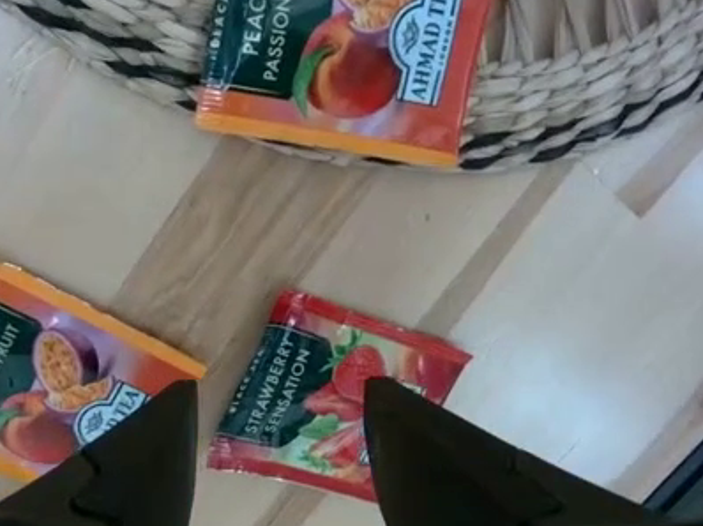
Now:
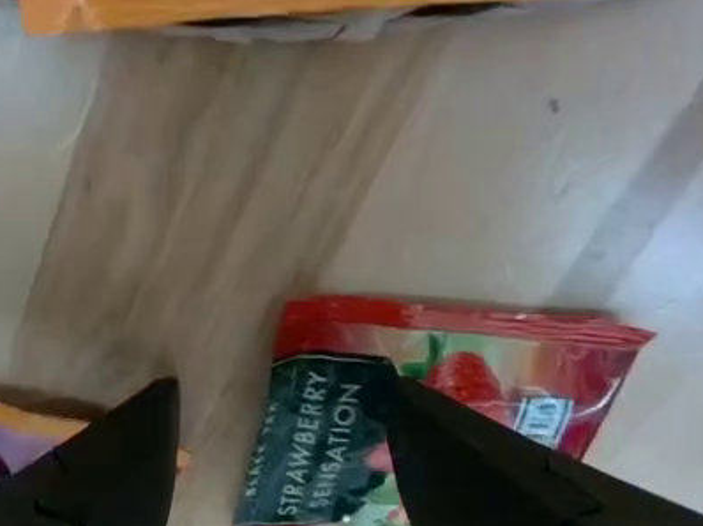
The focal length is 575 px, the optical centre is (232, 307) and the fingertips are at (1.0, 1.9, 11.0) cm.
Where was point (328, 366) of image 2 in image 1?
[294, 336]
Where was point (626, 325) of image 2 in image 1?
[457, 349]
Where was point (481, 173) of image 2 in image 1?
[389, 245]
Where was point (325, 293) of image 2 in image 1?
[301, 292]
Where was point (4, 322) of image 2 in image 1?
[121, 269]
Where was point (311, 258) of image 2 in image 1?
[297, 270]
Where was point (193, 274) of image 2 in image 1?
[232, 265]
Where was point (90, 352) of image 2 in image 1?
[163, 298]
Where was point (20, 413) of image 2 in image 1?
[115, 324]
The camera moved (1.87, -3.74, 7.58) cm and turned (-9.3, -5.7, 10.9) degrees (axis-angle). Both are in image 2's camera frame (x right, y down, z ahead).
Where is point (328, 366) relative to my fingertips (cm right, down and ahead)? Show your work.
In image 1: (294, 336)
Lens distortion: small
With the camera's turn undone = (294, 336) rotated by (9.3, 5.7, -10.9) degrees = (349, 224)
Disparity in y = 224 - 366 = -142 px
Pixels from centre = 224 - 307 = -83 px
Depth = (focal length · move down - pixels from centre · move ahead) / disparity = (575 · (-3.74) - (-83) · 7.58) / (-142) = (-2150.5 - (-629.14)) / (-142) = -1521.36 / (-142) = 10.7 cm
Right of the camera = (x - centre x) · depth / focal length = (328 - 232) · 10.7 / 575 = 1.8 cm
Down from the camera = (y - centre y) · depth / focal length = (366 - 307) · 10.7 / 575 = 1.1 cm
From the fingertips = (right, down, depth) - fingertips = (1.8, 1.1, 10.7) - (1.0, 1.9, 11.0) = (0.8, -0.8, -0.3) cm
If I closed now, would that point be between the fingertips? yes
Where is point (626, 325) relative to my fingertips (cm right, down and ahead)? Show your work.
In image 1: (457, 349)
Lens distortion: small
With the camera's turn undone = (457, 349) rotated by (9.3, 5.7, -10.9) degrees = (523, 204)
Disparity in y = 204 - 325 = -121 px
Pixels from centre = 204 - 307 = -103 px
Depth = (focal length · move down - pixels from centre · move ahead) / disparity = (575 · (-3.74) - (-103) · 7.58) / (-121) = (-2150.5 - (-780.74)) / (-121) = -1369.76 / (-121) = 11.3 cm
Right of the camera = (x - centre x) · depth / focal length = (626 - 232) · 11.3 / 575 = 7.7 cm
Down from the camera = (y - centre y) · depth / focal length = (325 - 307) · 11.3 / 575 = 0.4 cm
From the fingertips = (right, down, depth) - fingertips = (7.7, 0.4, 11.3) - (1.0, 1.9, 11.0) = (6.7, -1.5, 0.3) cm
If I closed now, would that point be between the fingertips? no
